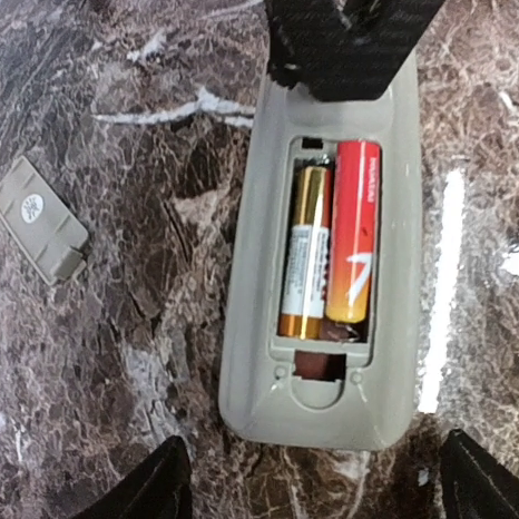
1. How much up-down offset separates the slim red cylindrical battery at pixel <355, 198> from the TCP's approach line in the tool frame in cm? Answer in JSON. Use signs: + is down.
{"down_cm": -6.3}
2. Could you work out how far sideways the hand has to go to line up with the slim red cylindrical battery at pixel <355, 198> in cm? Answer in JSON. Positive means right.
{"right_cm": 0.9}
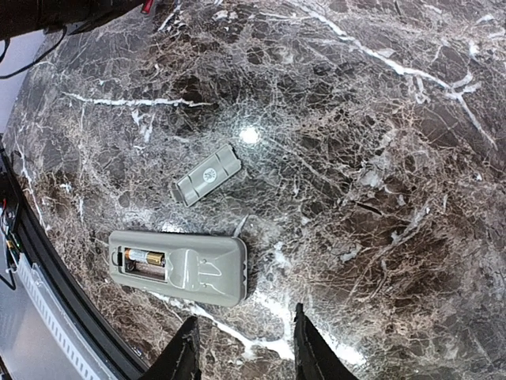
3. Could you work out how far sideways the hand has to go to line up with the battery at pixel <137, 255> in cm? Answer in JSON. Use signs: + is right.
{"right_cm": -8.7}
